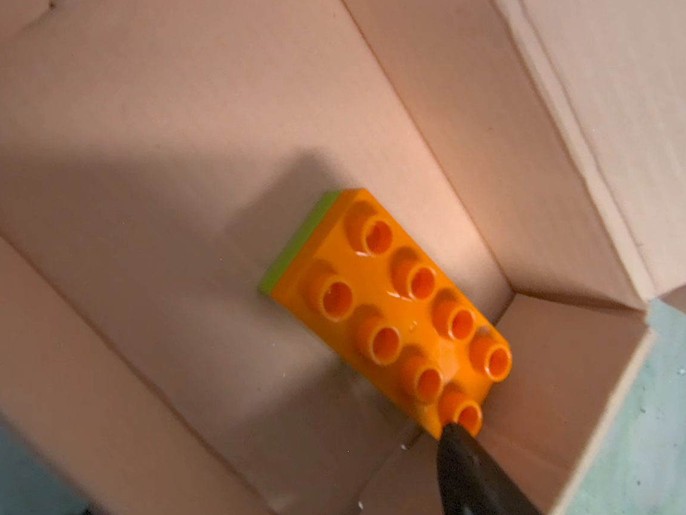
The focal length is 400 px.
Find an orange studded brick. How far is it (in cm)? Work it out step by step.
Location: (393, 310)
Edge pixels: (355, 369), (440, 269)
Size in pixels = sqrt((440 - 355)^2 + (369 - 269)^2) = 131 px
Real size: about 3.2 cm
Depth = focal length * real size / size in pixels = 400 * 3.2 / 131 = 9.8 cm
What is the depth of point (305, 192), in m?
0.110
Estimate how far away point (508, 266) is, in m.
0.134
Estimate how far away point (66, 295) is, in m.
0.089
